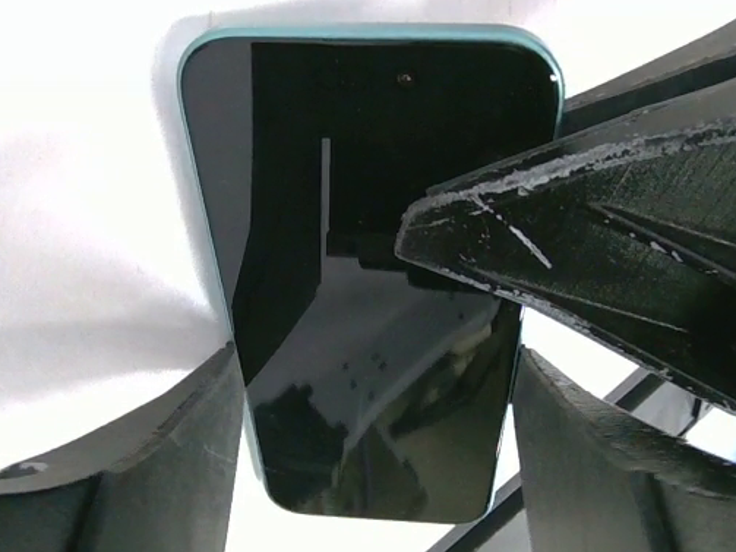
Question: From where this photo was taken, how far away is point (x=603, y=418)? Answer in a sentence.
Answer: Point (x=603, y=418) has a depth from the camera of 9.4 cm.

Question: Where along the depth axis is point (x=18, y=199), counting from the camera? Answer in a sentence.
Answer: The image puts point (x=18, y=199) at a depth of 10.8 cm.

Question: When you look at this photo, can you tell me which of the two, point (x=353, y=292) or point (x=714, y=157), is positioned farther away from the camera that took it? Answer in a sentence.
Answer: Between point (x=353, y=292) and point (x=714, y=157), the more distant from the lens is point (x=353, y=292).

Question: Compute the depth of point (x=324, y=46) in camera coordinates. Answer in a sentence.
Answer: Point (x=324, y=46) sits 10.1 cm from the camera.

